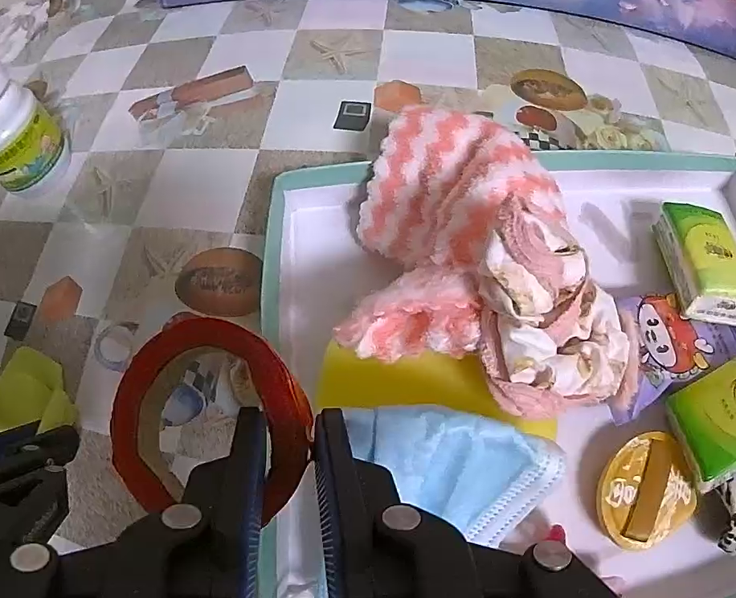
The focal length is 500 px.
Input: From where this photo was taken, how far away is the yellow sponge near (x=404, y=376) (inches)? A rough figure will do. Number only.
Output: 7
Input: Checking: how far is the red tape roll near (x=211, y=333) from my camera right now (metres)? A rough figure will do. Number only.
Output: 0.12
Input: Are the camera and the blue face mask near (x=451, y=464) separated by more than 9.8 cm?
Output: Yes
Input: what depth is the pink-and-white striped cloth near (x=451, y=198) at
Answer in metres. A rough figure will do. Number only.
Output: 0.20
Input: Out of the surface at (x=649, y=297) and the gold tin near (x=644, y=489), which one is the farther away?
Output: surface at (x=649, y=297)
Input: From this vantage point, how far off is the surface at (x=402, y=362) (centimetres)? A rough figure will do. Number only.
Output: 19
